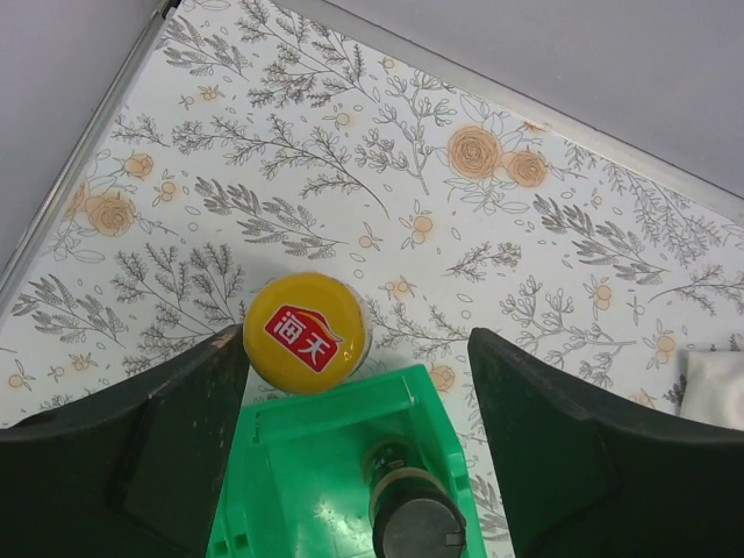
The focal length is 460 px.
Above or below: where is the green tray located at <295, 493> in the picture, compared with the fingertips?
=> below
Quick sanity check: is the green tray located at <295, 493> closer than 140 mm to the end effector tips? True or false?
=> false
